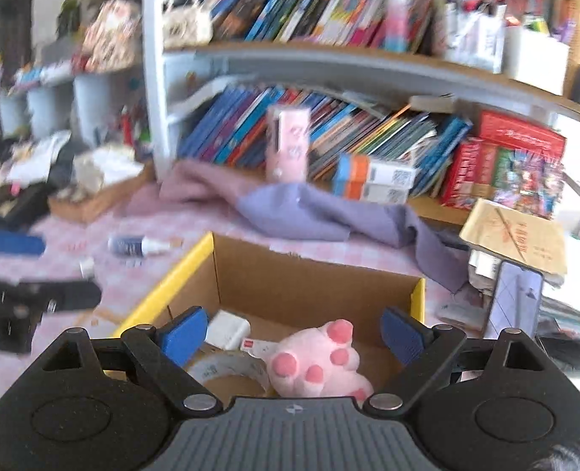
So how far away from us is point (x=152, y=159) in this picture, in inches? about 29.7 inches
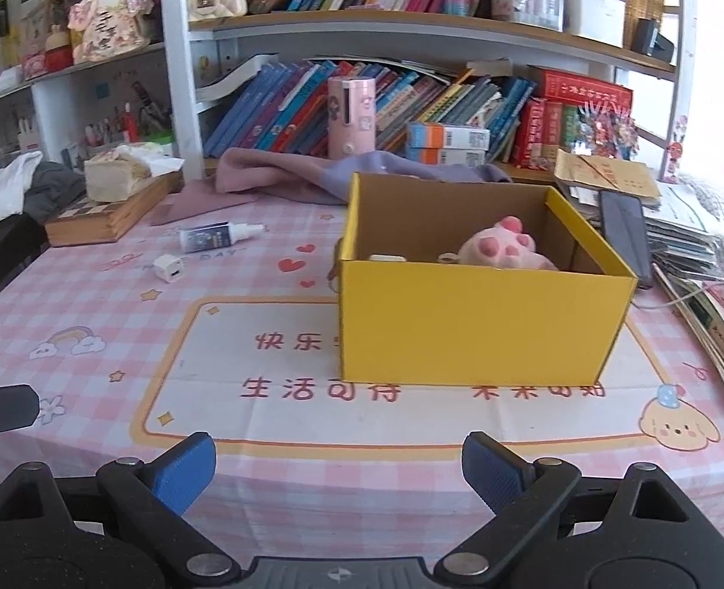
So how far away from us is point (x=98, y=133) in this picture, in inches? about 34.6 inches
